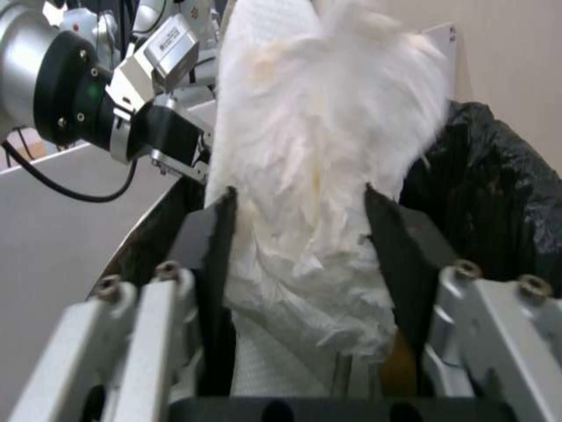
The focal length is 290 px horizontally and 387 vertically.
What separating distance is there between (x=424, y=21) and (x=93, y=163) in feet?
3.471

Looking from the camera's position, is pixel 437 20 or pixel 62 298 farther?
pixel 437 20

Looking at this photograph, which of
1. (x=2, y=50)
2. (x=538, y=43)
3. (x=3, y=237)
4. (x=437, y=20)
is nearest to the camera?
(x=2, y=50)

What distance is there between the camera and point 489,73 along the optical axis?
2.750 ft

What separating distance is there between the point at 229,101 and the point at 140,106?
4.78 inches

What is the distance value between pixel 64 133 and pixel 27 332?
0.574m

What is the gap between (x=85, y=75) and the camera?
218 millimetres

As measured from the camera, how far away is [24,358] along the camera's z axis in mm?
604

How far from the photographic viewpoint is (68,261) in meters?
0.597

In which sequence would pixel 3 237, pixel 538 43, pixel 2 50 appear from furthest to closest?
pixel 538 43 > pixel 3 237 > pixel 2 50

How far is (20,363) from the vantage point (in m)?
0.600

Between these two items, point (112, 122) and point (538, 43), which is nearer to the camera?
point (112, 122)

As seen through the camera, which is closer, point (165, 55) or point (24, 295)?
point (165, 55)

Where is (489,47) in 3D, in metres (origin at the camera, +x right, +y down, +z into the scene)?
(0.604, -0.359, 0.820)

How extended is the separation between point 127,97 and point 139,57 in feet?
0.121

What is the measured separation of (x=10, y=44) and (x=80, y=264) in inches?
19.75

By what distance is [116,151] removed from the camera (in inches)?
9.12

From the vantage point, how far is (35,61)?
0.672ft

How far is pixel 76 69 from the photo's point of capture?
0.214 metres

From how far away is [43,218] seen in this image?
1.846 feet

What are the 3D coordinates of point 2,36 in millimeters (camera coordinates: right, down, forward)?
(-198, -94, 202)

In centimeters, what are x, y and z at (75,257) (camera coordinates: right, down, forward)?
(-43.8, 7.3, 60.1)

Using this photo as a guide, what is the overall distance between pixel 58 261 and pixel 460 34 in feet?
3.874
